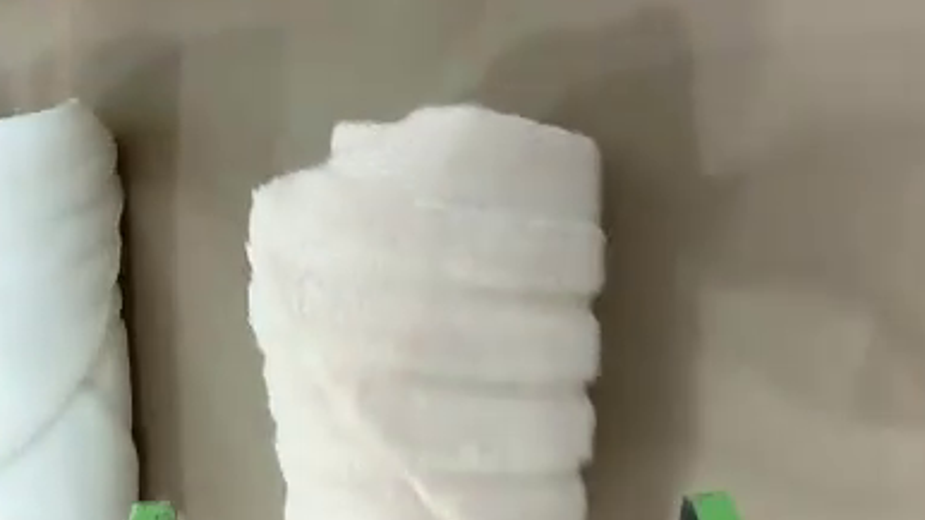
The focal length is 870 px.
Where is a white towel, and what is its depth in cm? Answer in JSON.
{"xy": [425, 264], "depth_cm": 16.6}
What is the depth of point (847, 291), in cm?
17.5
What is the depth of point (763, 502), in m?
0.19
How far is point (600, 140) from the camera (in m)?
0.21
